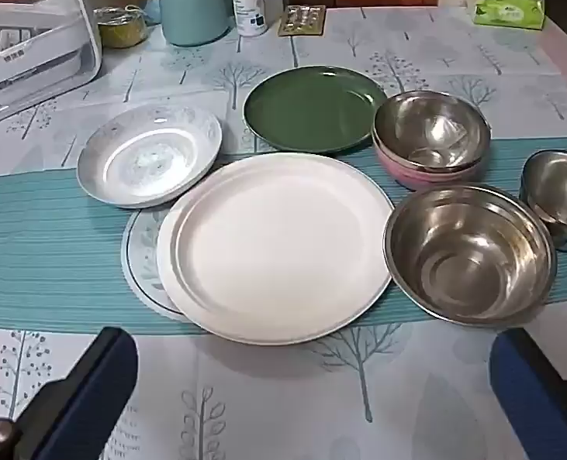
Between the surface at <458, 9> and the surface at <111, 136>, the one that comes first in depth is the surface at <111, 136>.
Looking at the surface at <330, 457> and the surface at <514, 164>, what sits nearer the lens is the surface at <330, 457>.
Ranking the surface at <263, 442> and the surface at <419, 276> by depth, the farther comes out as the surface at <419, 276>.
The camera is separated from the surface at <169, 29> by 0.721 m.
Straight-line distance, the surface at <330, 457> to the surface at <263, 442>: 0.052 m.
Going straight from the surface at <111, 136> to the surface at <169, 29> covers 0.264 m.
